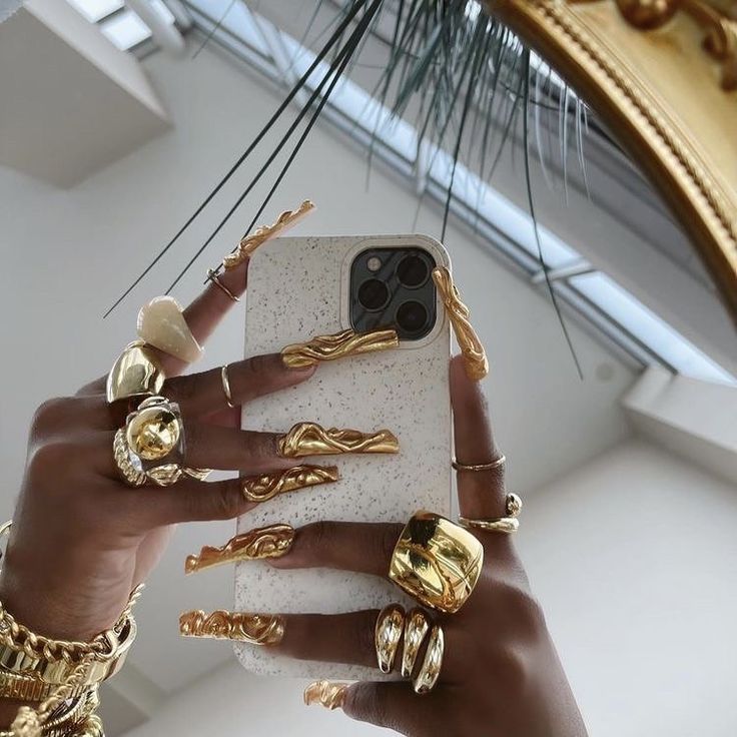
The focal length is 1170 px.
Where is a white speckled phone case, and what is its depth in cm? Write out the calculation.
Position in the image: (340, 401)
Opposite edges: (328, 677), (349, 238)
Size in pixels = √((349 − 328)² + (677 − 238)²) = 440 px
True size ≈ 15.6 cm
Distance from the camera = focal length × true size ÷ size in pixels = 1170 × 15.6 ÷ 440 = 41.5 cm
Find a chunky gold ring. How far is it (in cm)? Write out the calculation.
Position in the image: (437, 562)
Opposite edges: (413, 517), (461, 606)
Size in pixels = √((461 − 413)² + (606 − 517)²) = 101 px
True size ≈ 3.2 cm
Distance from the camera = focal length × true size ÷ size in pixels = 1170 × 3.2 ÷ 101 = 37.1 cm
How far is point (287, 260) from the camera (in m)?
0.436
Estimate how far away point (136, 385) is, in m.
0.418
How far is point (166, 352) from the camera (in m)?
0.451
